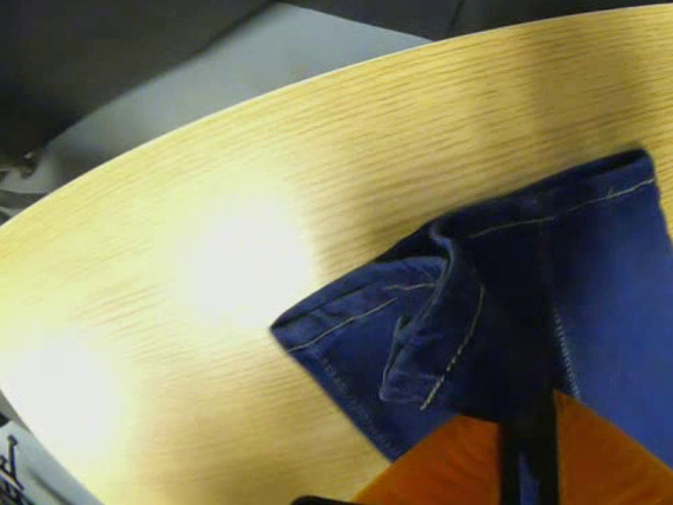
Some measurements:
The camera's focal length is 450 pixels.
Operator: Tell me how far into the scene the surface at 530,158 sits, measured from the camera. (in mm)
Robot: 198 mm
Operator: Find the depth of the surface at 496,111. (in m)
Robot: 0.197 m
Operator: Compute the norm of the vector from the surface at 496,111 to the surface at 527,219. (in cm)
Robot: 6.4 cm
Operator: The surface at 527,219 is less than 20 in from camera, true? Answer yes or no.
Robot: yes
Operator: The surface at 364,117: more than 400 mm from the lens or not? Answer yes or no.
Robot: no
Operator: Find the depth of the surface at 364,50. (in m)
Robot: 0.903 m
